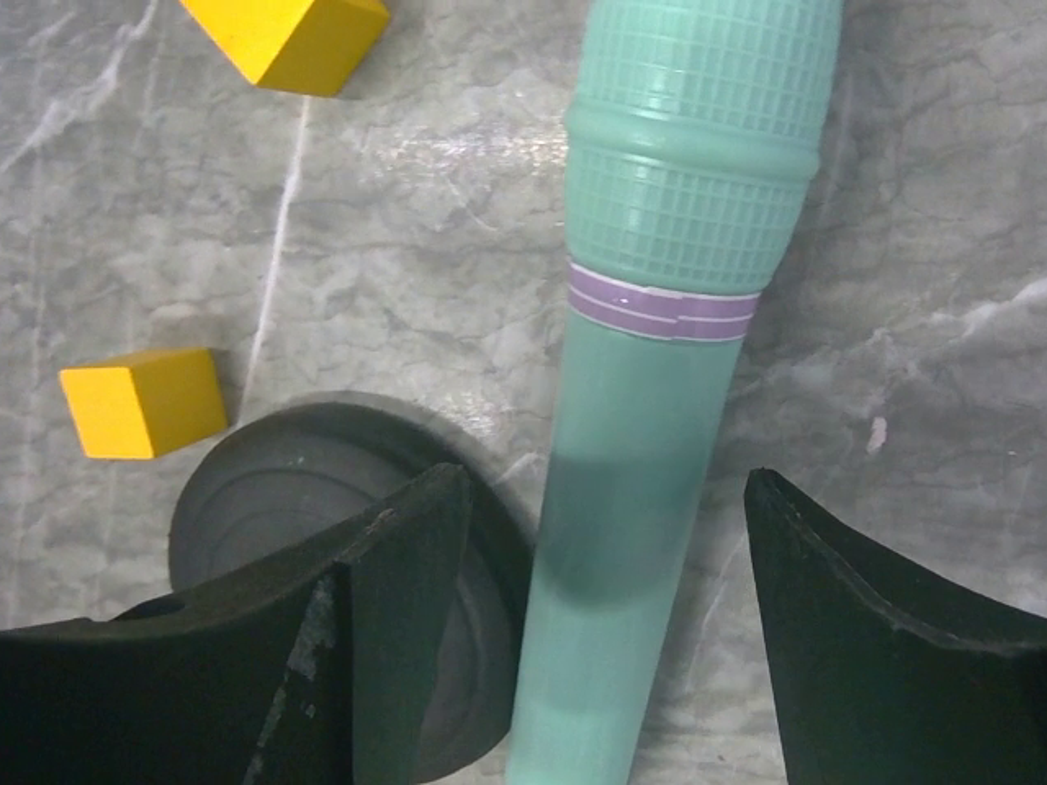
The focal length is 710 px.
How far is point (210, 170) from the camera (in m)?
0.184
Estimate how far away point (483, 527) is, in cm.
17.9
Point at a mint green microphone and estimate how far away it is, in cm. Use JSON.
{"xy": [705, 72], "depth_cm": 10.7}
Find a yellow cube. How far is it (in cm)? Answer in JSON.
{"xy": [141, 396], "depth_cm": 18.0}
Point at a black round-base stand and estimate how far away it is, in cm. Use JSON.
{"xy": [319, 458], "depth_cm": 17.9}
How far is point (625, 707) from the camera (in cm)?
16.2
